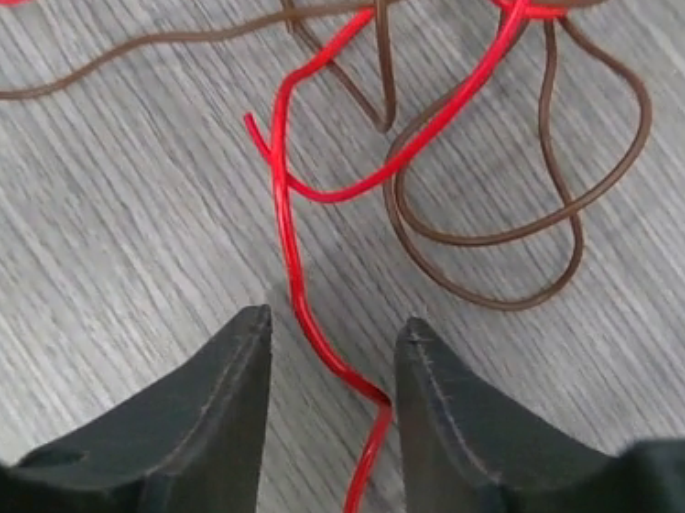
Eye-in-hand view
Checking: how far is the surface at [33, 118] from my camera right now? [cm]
16.2 cm
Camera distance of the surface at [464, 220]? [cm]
15.3 cm
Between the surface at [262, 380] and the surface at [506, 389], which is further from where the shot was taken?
The surface at [506, 389]
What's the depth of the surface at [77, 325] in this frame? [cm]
16.1 cm
